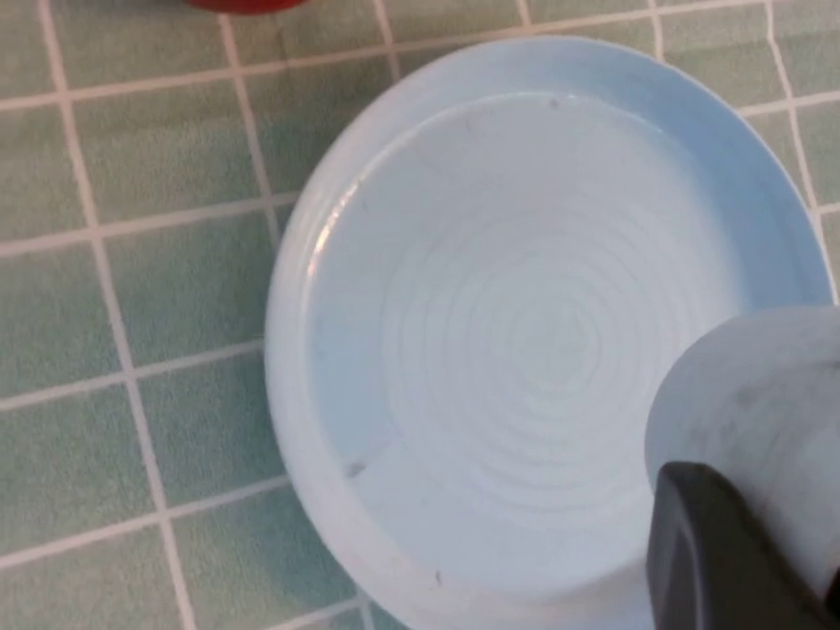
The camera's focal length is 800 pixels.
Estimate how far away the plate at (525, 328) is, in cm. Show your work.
Actual span ≈ 21.0 cm
Edges: (372, 597), (666, 67)
Span in the image = sqrt((666 - 372)^2 + (597 - 67)^2) = 606 px
Distance from the camera = focal length * actual span / span in the image = 800 * 21.0 / 606 = 27.7 cm
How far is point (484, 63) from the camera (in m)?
0.284
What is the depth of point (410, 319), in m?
0.272
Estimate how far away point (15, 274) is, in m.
0.247
